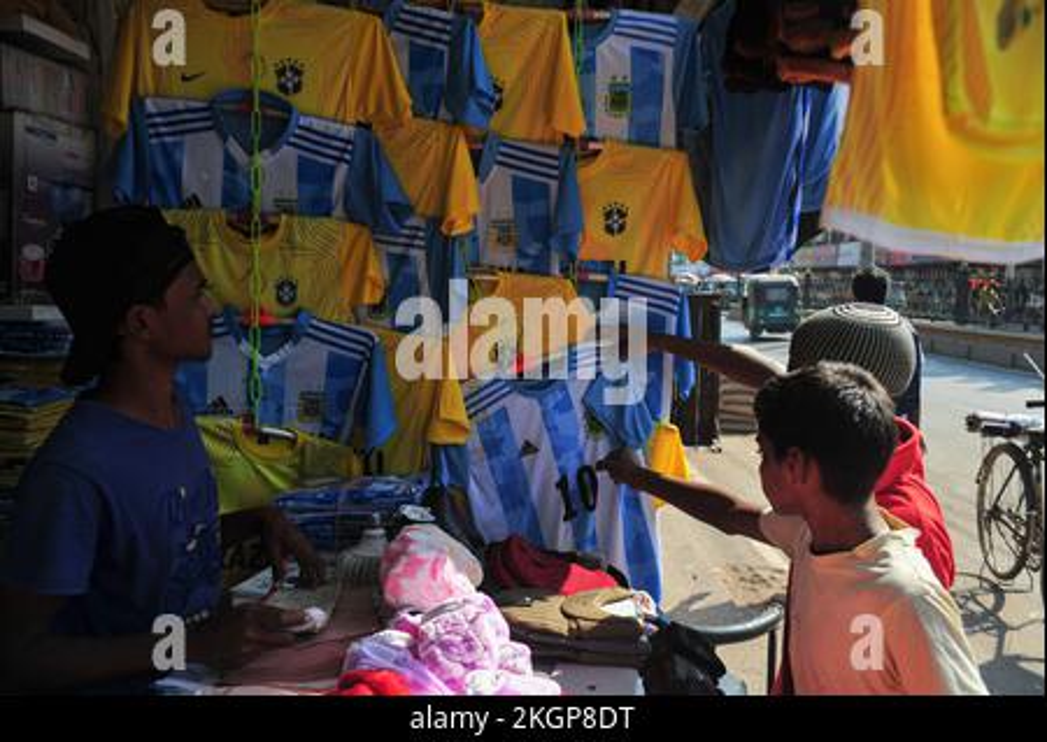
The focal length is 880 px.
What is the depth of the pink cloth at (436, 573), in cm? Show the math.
Edges: (380, 570), (482, 570)
Real size ≈ 27.0 cm
Apparent size = 482 − 380 = 102 px
Depth = focal length × real size / apparent size = 880 × 27.0 / 102 = 232.9 cm
